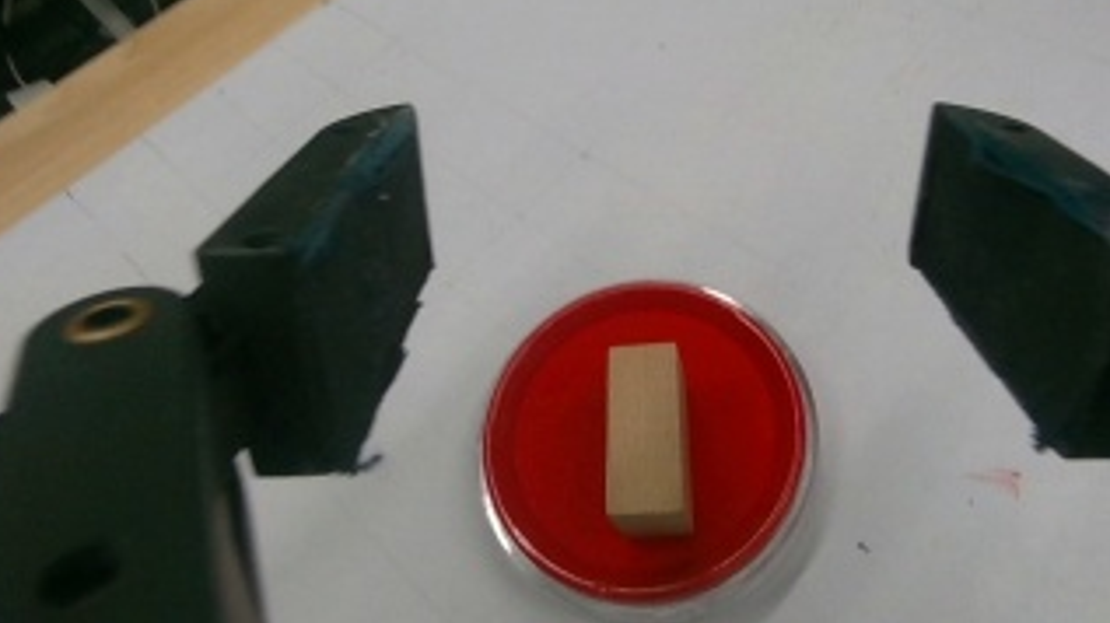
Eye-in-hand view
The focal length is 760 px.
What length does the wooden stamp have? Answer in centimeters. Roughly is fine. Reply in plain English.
Looks like 4 cm.
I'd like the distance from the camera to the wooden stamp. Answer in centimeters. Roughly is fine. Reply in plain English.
15 cm.
